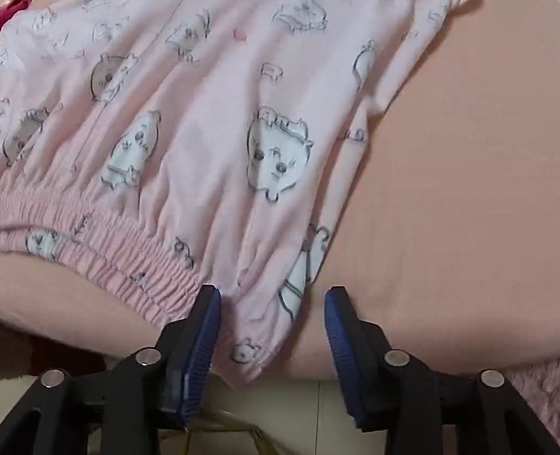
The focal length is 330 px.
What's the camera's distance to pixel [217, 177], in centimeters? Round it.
14 cm
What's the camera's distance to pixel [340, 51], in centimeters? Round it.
17 cm
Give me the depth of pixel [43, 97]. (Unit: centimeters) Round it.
18 cm
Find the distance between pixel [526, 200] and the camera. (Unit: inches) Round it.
5 in
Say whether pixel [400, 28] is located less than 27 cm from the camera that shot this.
Yes
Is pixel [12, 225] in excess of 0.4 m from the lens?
No
